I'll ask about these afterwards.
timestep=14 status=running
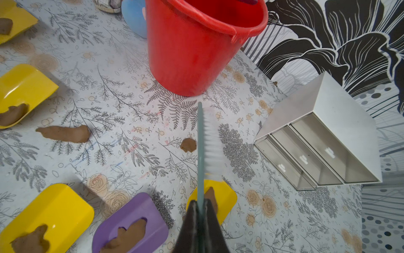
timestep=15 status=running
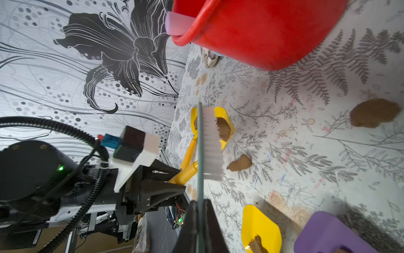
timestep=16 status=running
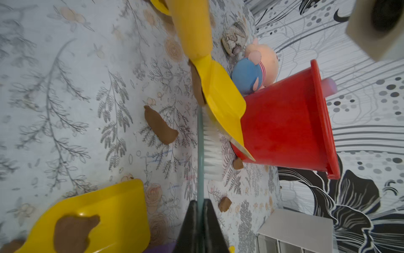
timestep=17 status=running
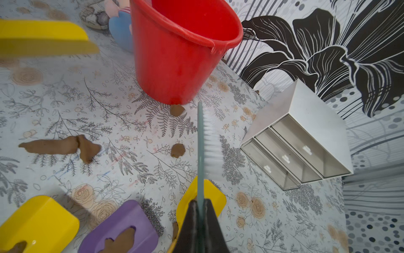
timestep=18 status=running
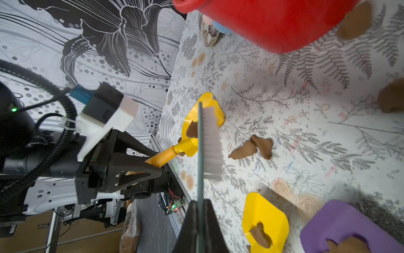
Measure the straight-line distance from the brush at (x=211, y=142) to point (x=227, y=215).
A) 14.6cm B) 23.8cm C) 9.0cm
B
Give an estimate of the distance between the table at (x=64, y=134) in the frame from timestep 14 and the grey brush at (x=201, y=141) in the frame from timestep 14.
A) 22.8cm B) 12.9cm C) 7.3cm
A
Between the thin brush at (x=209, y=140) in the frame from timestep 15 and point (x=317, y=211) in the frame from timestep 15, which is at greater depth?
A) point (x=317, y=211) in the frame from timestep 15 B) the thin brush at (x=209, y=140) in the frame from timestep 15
A
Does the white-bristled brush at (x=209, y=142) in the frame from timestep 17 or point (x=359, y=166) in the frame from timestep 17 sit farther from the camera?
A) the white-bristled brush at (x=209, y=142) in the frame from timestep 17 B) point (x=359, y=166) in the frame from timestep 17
B
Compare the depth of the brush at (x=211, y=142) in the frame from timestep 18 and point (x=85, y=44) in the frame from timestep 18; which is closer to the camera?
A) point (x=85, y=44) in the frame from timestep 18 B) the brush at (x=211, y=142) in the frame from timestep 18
B
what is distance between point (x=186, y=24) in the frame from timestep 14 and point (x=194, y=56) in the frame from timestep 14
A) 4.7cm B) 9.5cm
A
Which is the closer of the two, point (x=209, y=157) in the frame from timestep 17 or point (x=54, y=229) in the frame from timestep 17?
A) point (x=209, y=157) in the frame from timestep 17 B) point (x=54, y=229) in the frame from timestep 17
A
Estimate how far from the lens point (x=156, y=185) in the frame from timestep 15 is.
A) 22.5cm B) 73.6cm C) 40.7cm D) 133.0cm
A
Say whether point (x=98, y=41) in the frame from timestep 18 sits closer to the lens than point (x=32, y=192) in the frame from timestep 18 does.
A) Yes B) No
B
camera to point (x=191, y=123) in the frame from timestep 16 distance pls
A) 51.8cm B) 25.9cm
B
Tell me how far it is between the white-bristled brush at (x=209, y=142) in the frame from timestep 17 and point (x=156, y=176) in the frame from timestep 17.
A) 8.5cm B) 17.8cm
B
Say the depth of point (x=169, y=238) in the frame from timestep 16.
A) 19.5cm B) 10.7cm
A
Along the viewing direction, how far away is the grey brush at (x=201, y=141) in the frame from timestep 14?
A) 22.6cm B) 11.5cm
B
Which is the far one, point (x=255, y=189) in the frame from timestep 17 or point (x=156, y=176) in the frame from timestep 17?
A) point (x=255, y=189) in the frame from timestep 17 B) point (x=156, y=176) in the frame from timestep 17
A
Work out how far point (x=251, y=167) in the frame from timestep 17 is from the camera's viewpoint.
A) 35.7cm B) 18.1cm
A
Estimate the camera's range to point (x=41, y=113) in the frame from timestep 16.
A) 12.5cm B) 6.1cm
A
